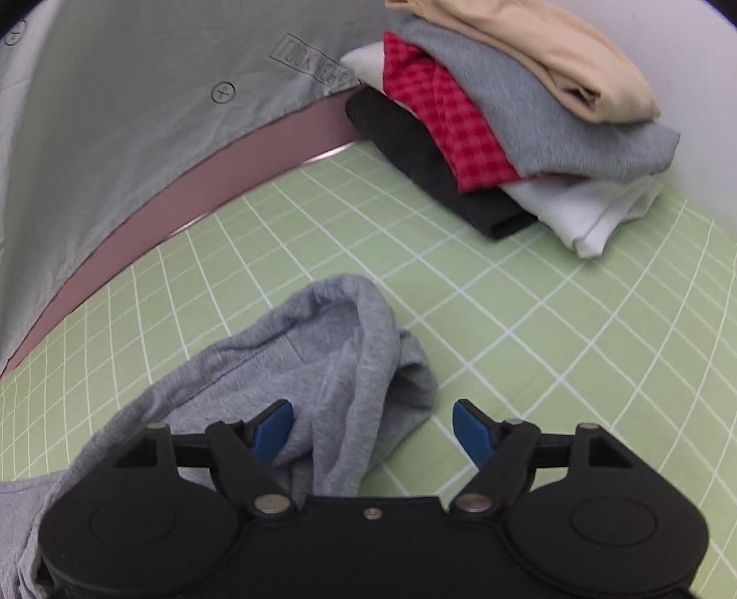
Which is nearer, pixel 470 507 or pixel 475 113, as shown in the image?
pixel 470 507

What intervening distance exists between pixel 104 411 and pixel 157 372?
0.065 meters

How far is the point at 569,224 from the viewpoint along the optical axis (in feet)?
0.739

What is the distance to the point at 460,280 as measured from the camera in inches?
9.74

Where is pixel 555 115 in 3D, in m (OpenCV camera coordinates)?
(0.132, -0.151, 0.196)

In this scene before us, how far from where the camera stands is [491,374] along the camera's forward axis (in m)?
0.199

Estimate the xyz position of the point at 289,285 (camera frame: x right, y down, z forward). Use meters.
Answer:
(-0.069, -0.027, 0.265)

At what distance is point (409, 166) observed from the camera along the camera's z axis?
0.323m

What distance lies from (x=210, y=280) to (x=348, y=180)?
181mm

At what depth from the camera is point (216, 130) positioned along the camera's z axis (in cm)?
32.4

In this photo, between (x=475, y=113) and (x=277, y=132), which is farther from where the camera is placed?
(x=277, y=132)

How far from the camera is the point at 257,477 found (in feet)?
0.209

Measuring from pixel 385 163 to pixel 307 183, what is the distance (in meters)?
0.094

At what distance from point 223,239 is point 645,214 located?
1.481ft

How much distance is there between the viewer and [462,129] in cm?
23.7

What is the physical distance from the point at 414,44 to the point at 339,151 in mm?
182

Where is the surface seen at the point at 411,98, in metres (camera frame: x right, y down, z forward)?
(0.031, -0.198, 0.260)

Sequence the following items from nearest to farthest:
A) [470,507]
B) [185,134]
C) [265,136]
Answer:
[470,507] → [185,134] → [265,136]

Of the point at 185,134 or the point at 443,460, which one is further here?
the point at 185,134

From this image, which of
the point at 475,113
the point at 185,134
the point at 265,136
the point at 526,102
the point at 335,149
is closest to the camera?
the point at 526,102

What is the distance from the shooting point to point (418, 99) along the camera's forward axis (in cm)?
25.7

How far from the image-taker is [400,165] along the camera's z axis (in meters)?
0.337

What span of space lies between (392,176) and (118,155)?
31.7 centimetres
